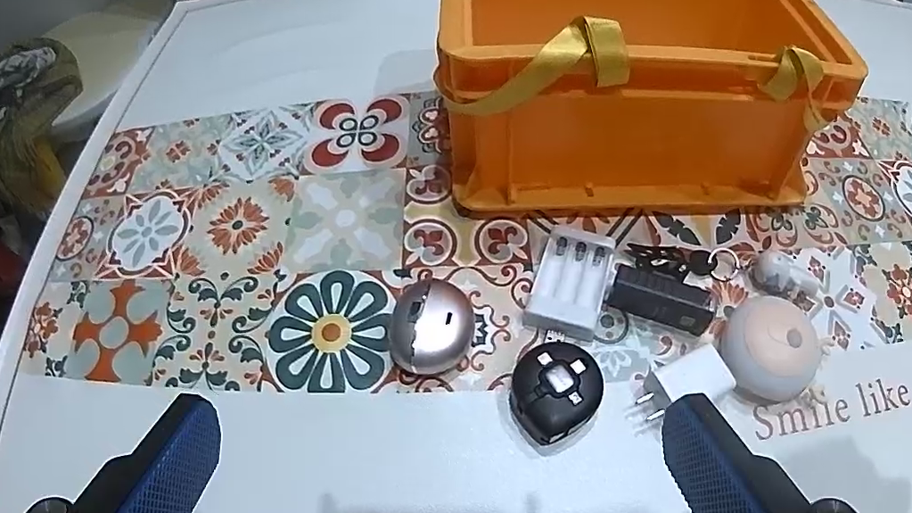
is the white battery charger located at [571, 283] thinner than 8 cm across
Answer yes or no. yes
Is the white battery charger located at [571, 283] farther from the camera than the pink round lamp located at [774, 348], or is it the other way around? the white battery charger
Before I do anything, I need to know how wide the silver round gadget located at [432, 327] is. approx. 5.2 cm
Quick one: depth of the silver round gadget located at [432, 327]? approx. 33.0 cm
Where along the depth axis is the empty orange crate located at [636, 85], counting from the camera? approx. 30.9 cm
